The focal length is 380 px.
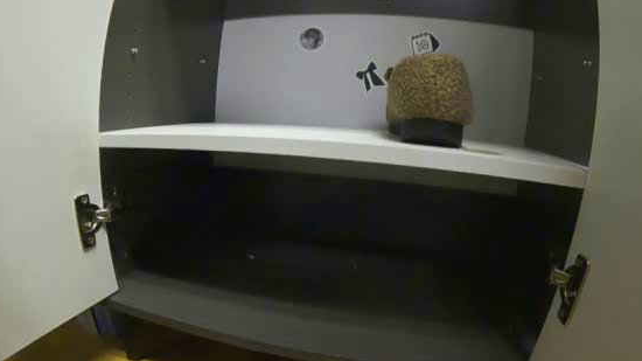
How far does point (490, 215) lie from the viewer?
1.623 ft

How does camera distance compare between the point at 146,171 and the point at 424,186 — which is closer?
the point at 146,171

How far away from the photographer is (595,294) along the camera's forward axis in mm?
184

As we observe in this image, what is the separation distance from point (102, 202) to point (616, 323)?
46.6 centimetres

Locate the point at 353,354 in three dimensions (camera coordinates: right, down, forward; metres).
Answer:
(0.025, 0.167, 0.284)

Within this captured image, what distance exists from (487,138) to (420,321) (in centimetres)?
31.0

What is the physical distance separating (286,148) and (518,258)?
300 mm

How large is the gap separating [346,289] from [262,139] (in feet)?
0.724

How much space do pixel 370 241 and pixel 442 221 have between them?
0.374 feet

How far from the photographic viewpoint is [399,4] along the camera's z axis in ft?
1.604

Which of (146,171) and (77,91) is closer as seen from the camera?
(77,91)

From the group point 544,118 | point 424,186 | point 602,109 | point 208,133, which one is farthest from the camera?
point 424,186

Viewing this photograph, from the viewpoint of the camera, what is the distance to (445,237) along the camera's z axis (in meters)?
0.519

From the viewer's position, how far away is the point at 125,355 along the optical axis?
0.412m

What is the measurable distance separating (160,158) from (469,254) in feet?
1.533

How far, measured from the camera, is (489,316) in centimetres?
33.8

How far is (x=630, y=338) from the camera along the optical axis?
13.2cm

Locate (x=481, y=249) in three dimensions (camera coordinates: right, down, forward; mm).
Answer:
(236, 112, 505)

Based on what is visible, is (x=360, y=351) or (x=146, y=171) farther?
(x=146, y=171)

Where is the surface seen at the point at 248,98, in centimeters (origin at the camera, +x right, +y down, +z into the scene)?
(-11.8, -15.0, 57.9)

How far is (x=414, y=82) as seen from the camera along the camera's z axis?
28.0 centimetres

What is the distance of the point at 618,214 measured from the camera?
179mm

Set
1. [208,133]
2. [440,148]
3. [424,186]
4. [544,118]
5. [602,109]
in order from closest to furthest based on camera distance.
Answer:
[602,109] → [440,148] → [208,133] → [544,118] → [424,186]
